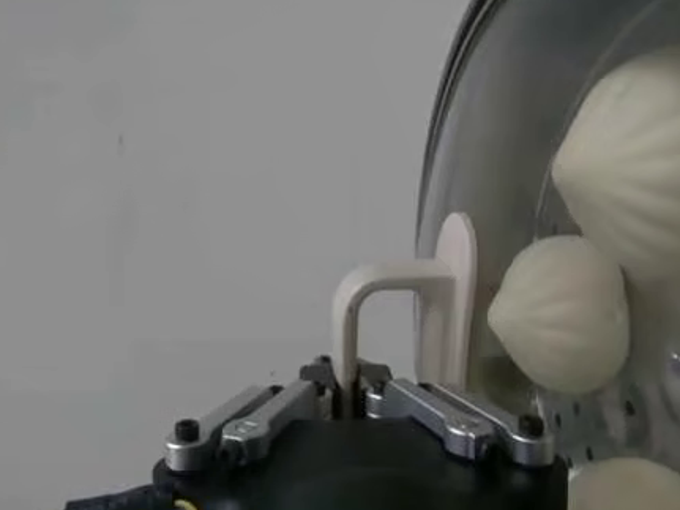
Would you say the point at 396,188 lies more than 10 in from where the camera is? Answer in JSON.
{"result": true}
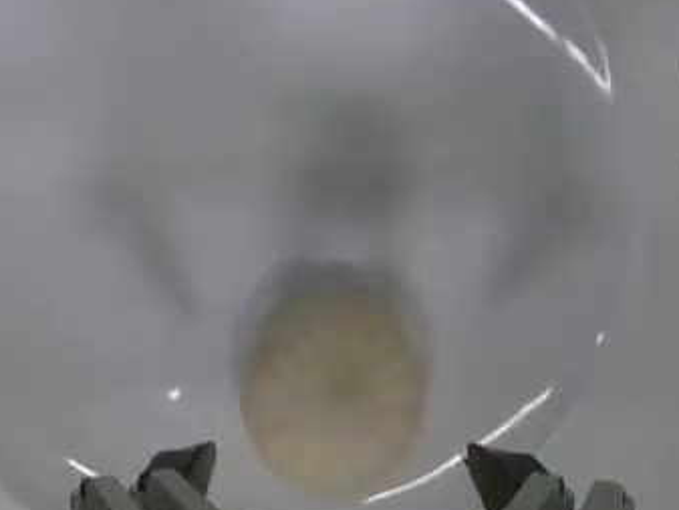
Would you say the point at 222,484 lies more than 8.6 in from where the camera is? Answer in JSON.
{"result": true}
